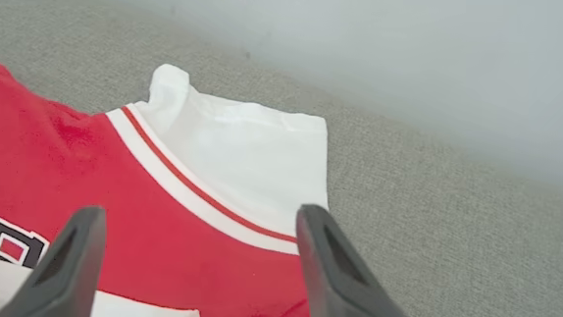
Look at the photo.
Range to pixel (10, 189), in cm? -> about 23.5 cm
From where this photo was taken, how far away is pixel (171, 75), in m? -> about 0.295 m
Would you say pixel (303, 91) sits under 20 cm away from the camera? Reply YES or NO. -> NO
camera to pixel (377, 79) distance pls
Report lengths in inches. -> about 18.4 in
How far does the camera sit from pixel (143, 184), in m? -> about 0.254 m
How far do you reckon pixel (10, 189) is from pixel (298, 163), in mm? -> about 164 mm
